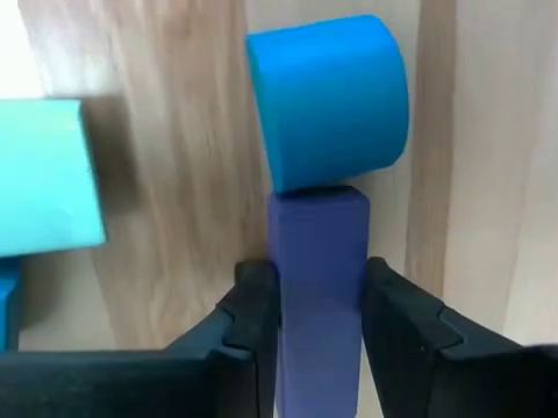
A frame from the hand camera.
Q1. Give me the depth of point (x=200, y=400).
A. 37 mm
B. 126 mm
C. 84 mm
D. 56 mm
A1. A

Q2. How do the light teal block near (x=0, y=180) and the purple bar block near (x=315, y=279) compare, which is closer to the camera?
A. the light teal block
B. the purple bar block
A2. A

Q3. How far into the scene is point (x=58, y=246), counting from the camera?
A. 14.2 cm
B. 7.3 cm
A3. B

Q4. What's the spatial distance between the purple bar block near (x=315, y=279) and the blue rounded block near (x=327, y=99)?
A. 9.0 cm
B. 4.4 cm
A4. B

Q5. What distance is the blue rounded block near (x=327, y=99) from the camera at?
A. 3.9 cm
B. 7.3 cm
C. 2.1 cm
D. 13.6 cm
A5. B

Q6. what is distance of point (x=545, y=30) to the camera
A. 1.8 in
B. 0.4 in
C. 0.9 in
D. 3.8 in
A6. D

